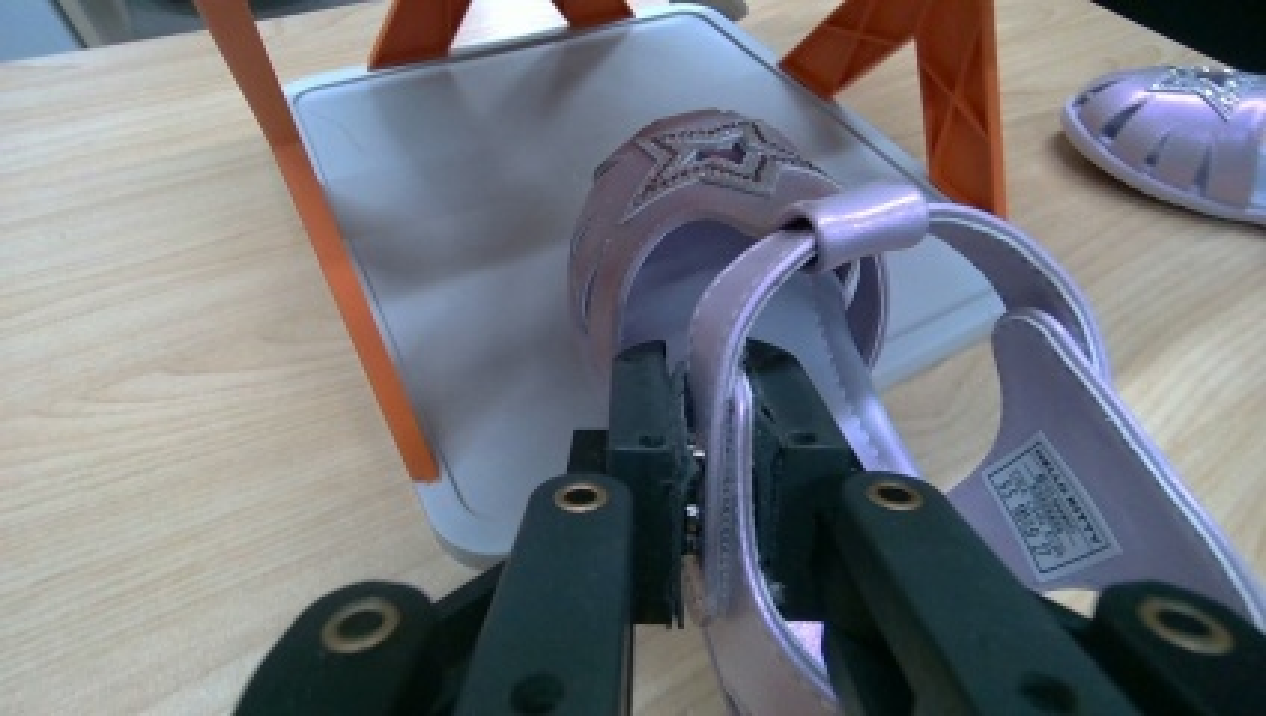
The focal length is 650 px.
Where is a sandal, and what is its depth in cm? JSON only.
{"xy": [1165, 123], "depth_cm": 27.6}
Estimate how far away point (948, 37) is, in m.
0.245
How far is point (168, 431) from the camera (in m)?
0.196
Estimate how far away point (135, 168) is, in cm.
27.1
